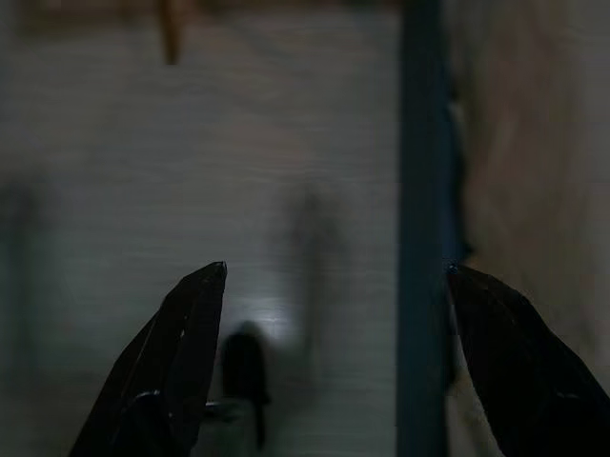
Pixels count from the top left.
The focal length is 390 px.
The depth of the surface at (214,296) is 9.8cm.
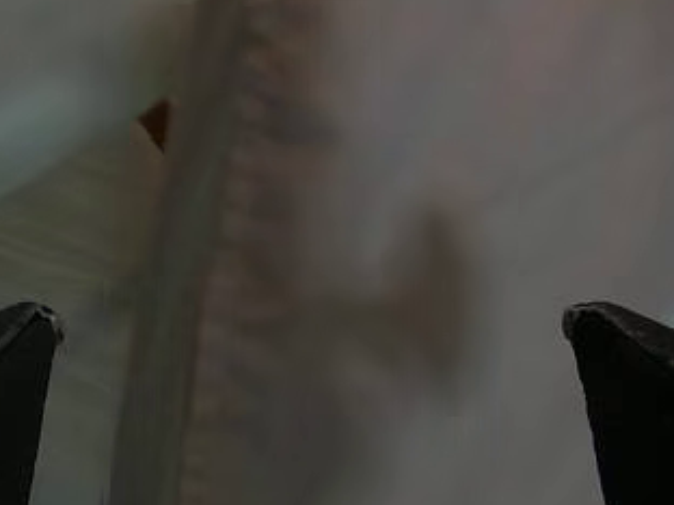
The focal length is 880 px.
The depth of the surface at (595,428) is 11.0cm.
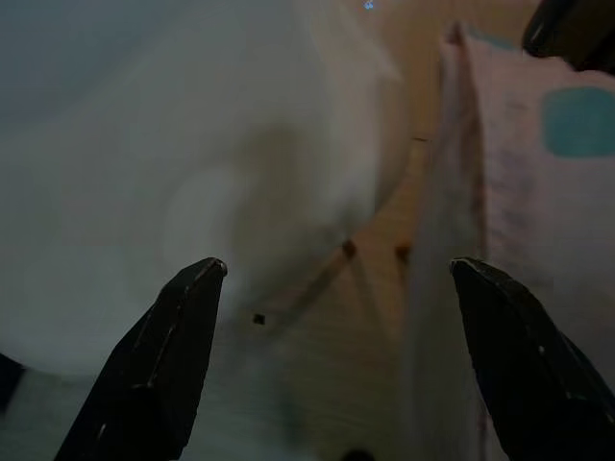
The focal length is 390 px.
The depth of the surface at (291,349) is 79.8cm.
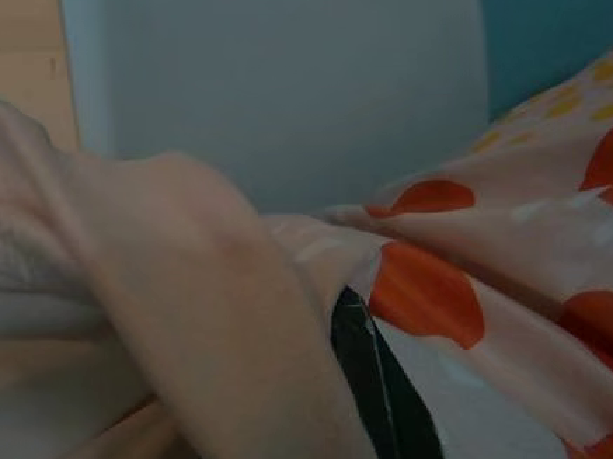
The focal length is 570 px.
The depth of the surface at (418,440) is 6.7cm.
